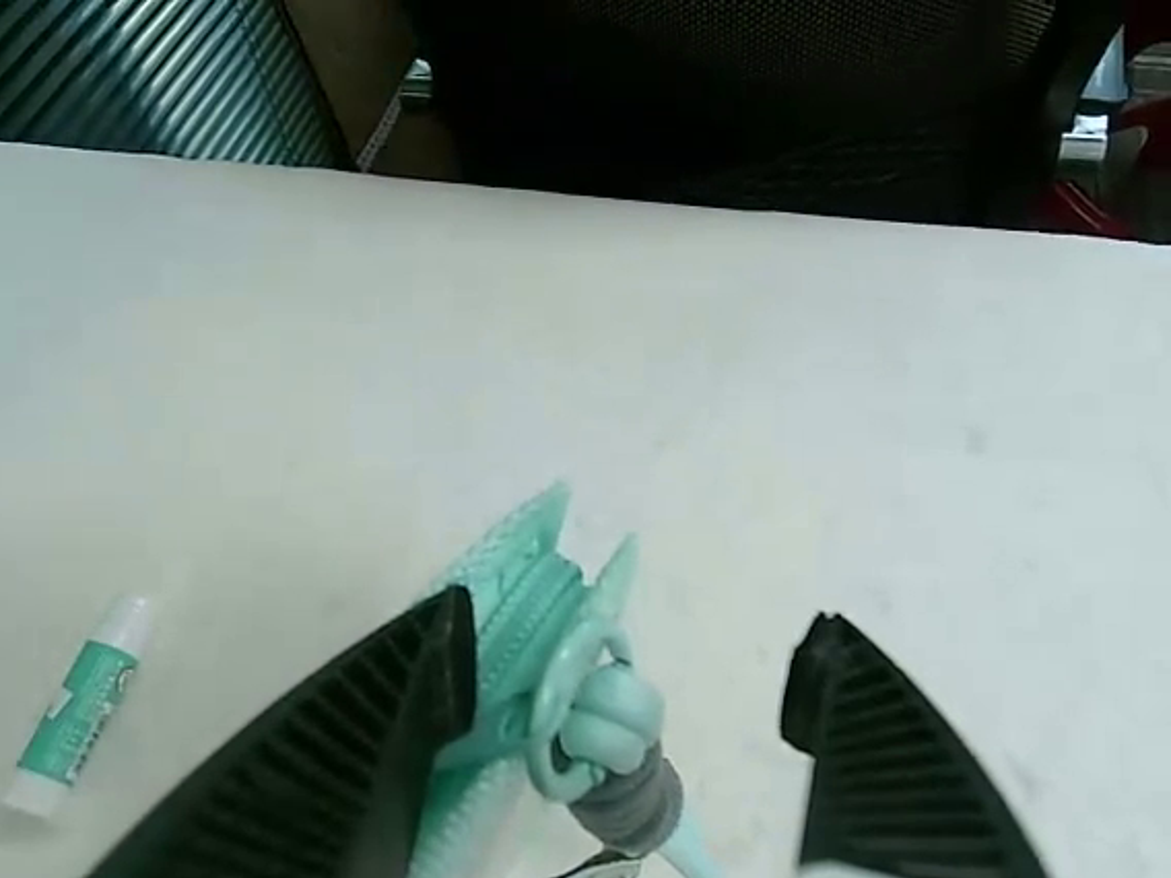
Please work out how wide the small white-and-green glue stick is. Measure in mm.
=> 18
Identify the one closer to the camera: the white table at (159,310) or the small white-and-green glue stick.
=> small white-and-green glue stick
